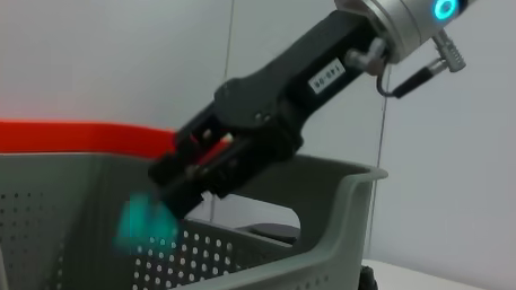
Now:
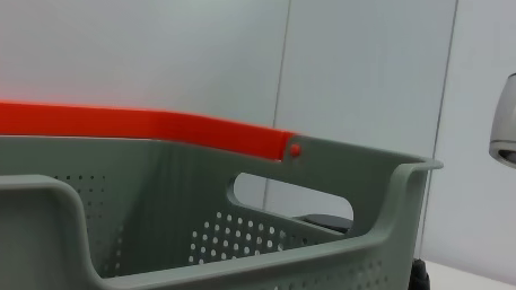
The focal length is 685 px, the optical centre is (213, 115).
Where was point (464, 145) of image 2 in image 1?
[408, 145]
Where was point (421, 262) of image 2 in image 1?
[369, 269]
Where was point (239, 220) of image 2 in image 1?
[185, 234]
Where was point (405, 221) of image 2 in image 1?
[351, 234]
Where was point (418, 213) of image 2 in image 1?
[364, 224]
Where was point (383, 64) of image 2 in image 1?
hidden
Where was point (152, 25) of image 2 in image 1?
[90, 34]
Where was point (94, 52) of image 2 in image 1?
[28, 63]
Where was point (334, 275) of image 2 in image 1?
out of view
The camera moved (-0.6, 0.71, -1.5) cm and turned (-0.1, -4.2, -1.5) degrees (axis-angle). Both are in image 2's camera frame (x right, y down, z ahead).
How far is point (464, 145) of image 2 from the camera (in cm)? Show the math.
Match in image 1: (408, 145)
Lens distortion: small
Without the rotation = (408, 145) rotated by (0.1, 4.2, 1.5) degrees = (463, 150)
Parallax in y = 150 − 145 = 5 px, too small to triangulate
Depth ≈ 95.1 cm
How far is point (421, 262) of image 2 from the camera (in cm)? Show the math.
Match in image 1: (369, 269)
Lens distortion: small
Without the rotation = (369, 269) rotated by (0.1, 4.2, 1.5) degrees = (419, 276)
Parallax in y = 276 − 262 = 14 px
Pixels from centre = 276 − 115 = 161 px
Depth = (focal length × move down − pixels from centre × move ahead) ÷ parallax = (685 × 0.71 − 161 × (-1.5)) ÷ 14 = (486.35 − (-241.5)) ÷ 14 = 727.85 ÷ 14 = 52.0 cm
